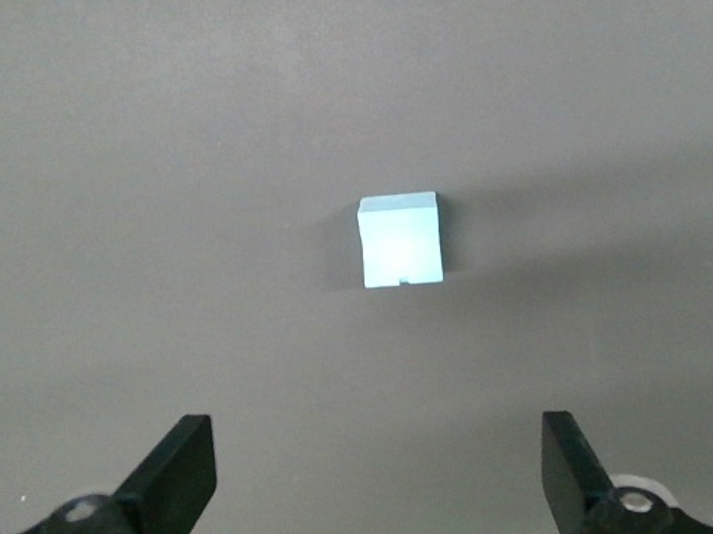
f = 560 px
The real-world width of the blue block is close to 5.7 centimeters.
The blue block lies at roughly 41.9 centimeters from the camera.
